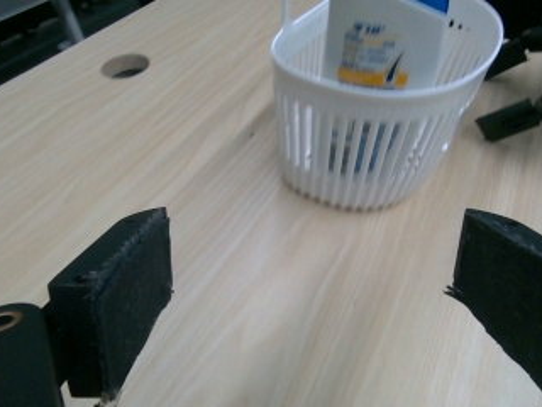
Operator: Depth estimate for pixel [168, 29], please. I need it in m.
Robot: Around 0.433 metres.
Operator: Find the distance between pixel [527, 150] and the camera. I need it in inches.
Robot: Close to 11.6 inches.
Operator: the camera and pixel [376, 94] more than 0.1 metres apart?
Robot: Yes.
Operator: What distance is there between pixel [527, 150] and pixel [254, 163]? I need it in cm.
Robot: I'd say 22.4 centimetres.
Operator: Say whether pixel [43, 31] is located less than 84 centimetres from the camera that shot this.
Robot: No.
